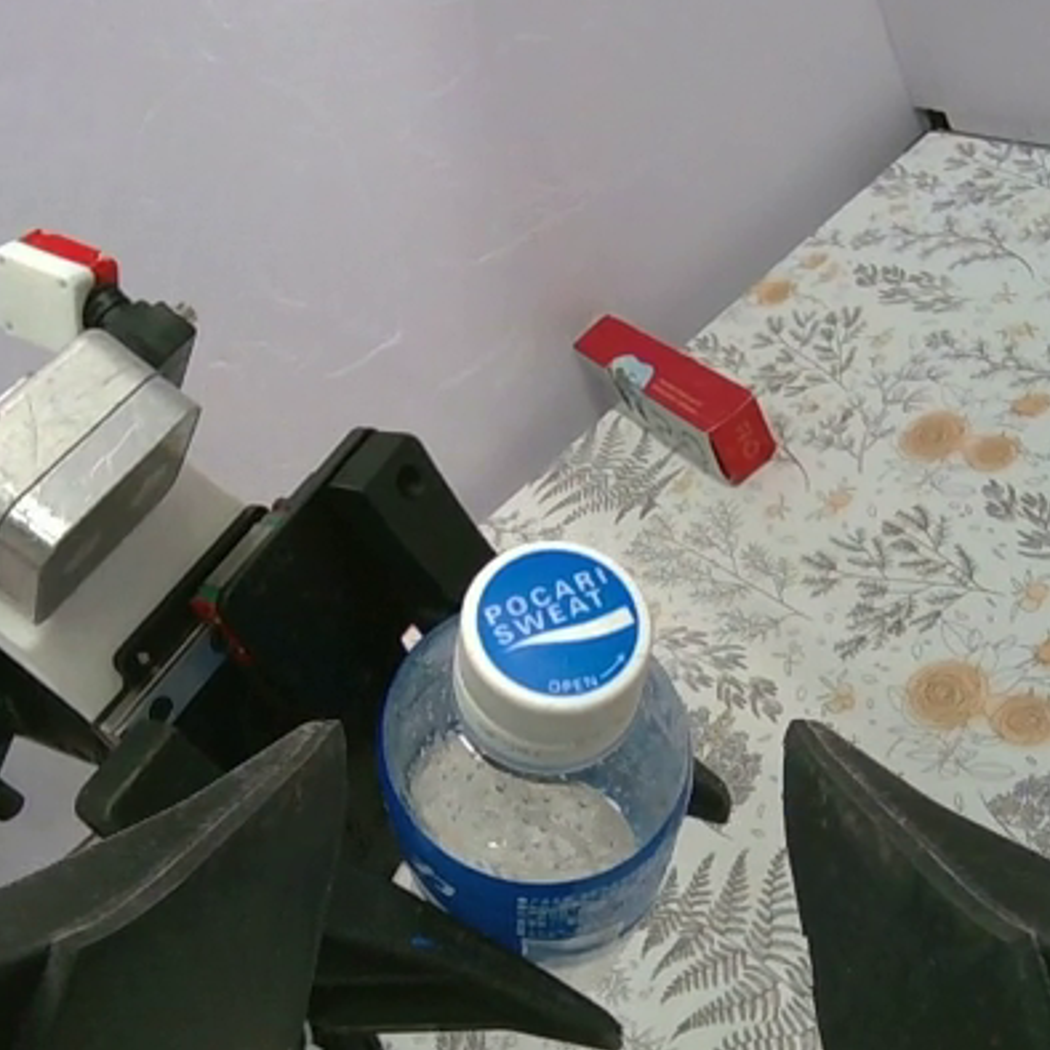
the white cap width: 27 mm
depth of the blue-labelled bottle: 166 mm
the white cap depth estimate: 153 mm
